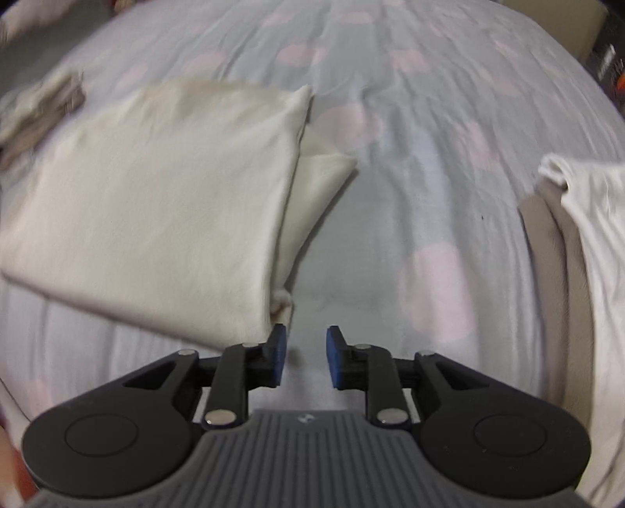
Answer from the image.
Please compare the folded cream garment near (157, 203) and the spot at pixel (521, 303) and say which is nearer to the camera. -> the spot at pixel (521, 303)
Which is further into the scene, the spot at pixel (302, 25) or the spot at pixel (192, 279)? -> the spot at pixel (302, 25)
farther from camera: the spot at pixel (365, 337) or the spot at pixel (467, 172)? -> the spot at pixel (467, 172)
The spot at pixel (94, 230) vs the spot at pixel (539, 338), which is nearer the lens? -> the spot at pixel (539, 338)
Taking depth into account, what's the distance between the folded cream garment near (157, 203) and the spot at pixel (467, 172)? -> about 28.5 cm
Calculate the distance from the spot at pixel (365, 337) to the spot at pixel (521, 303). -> about 13.3 cm
